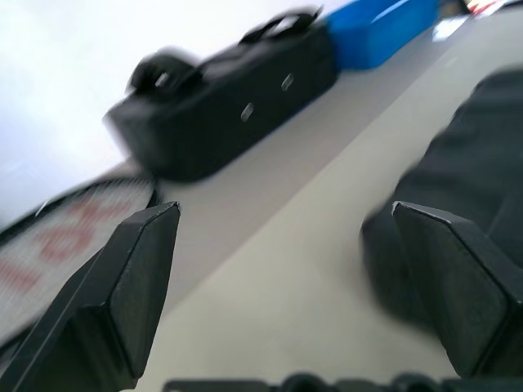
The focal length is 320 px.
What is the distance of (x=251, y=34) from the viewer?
21.40 inches

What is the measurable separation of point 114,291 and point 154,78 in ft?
1.252

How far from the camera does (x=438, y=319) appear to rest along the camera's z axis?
0.080 metres

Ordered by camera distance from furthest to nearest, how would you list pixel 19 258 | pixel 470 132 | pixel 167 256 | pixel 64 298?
1. pixel 19 258
2. pixel 470 132
3. pixel 167 256
4. pixel 64 298

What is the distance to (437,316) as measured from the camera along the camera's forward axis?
80 millimetres

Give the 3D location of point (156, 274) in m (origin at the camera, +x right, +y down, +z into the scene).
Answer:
(-0.026, 0.019, 0.080)

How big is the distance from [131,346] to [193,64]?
37.7cm

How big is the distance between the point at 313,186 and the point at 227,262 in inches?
4.45

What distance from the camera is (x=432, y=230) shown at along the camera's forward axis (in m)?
0.083

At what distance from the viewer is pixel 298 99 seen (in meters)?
0.491

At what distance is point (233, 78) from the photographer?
400 mm

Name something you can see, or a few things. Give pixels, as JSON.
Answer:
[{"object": "blurred fabric bag", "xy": [224, 101]}]

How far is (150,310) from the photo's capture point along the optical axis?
0.075 m

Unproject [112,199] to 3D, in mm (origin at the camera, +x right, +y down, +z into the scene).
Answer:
(-196, 3, 423)

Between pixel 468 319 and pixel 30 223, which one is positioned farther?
pixel 30 223

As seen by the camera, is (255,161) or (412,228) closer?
(412,228)

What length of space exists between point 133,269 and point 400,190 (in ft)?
0.710

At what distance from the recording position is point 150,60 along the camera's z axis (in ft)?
1.324
